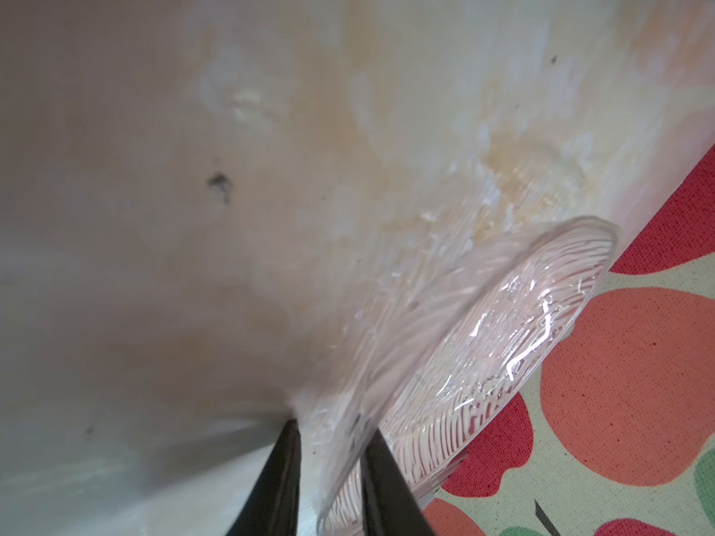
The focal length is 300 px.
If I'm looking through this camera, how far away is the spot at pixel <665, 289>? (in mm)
312 mm or so.

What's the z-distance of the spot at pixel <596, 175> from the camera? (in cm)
Close to 13.9 cm.

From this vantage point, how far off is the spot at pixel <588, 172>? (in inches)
5.1 in.

